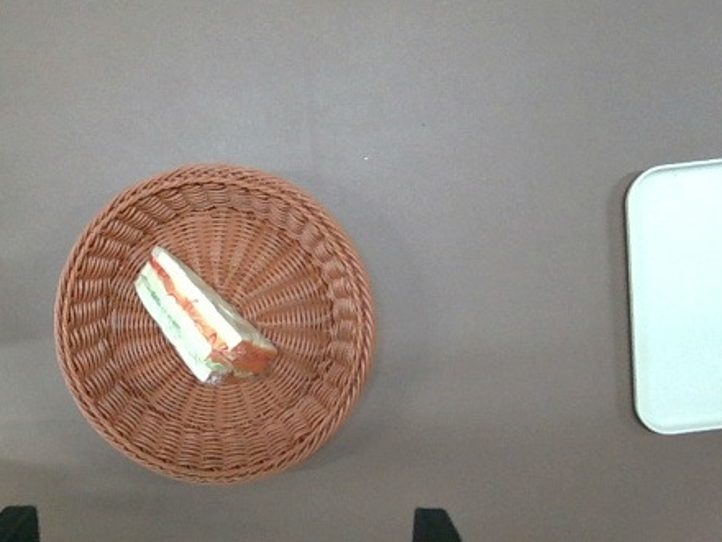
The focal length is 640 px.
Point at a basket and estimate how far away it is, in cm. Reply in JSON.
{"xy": [104, 388], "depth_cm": 61.2}
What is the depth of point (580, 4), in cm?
59.3
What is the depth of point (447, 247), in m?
0.622
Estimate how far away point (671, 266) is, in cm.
61.9
